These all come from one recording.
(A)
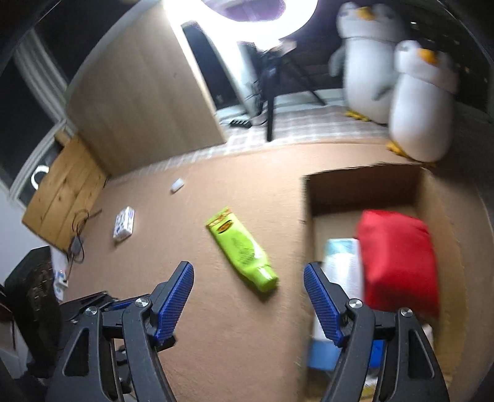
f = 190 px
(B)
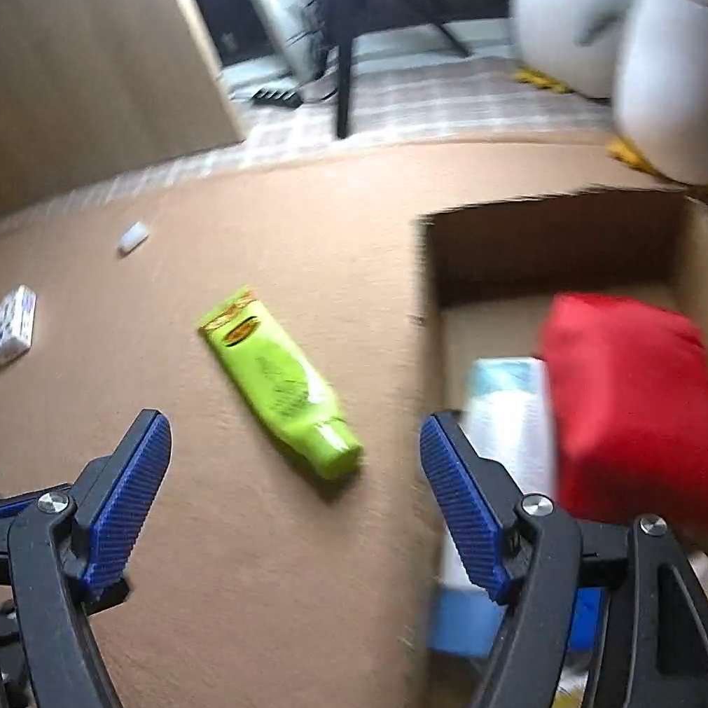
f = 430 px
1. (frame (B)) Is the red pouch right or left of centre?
right
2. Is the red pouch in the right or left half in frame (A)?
right
